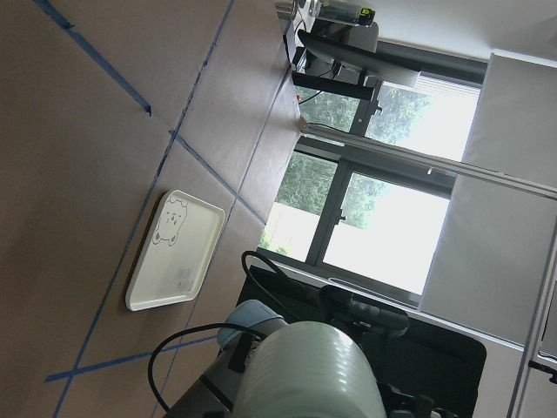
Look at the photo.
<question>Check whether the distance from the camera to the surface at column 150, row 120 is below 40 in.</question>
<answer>Yes</answer>
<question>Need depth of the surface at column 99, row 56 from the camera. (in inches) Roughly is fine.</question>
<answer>18 in</answer>
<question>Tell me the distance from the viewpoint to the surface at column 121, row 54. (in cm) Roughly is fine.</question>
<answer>49 cm</answer>
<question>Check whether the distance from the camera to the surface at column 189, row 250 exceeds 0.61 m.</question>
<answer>Yes</answer>
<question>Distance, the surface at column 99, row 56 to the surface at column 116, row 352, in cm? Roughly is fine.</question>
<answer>49 cm</answer>
